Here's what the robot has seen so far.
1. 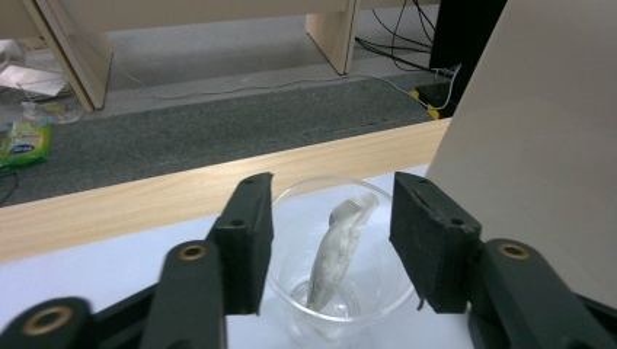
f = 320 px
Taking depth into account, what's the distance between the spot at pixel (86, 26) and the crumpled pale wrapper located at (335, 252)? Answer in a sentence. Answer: A straight line from the spot at pixel (86, 26) to the crumpled pale wrapper located at (335, 252) would be 1435 mm long.
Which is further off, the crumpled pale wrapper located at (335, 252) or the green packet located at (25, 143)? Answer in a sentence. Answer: Ranking the crumpled pale wrapper located at (335, 252) and the green packet located at (25, 143) by depth, the farther comes out as the green packet.
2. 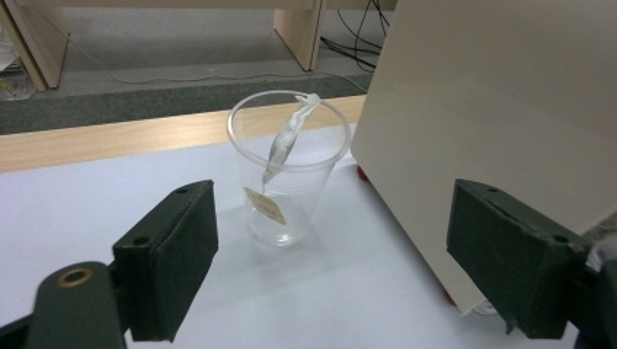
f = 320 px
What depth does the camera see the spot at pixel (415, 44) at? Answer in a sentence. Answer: Along the camera's viewing axis, the spot at pixel (415, 44) is 189 mm out.
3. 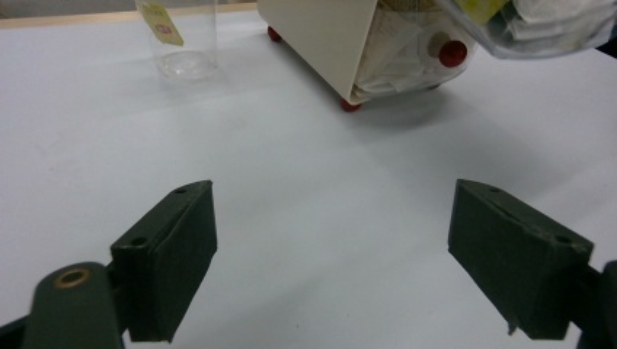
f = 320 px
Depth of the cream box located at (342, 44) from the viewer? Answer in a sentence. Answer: The cream box located at (342, 44) sits 208 mm from the camera.
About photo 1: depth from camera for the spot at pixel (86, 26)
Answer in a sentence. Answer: From where the picture was taken, the spot at pixel (86, 26) is about 1151 mm away.
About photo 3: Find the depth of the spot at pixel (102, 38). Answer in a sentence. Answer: The range from the camera to the spot at pixel (102, 38) is 277 mm.
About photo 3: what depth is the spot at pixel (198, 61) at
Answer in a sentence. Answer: By my estimate, the spot at pixel (198, 61) is 239 mm from the camera.
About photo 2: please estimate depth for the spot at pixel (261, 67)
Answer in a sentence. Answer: The spot at pixel (261, 67) lies at roughly 1657 mm from the camera.
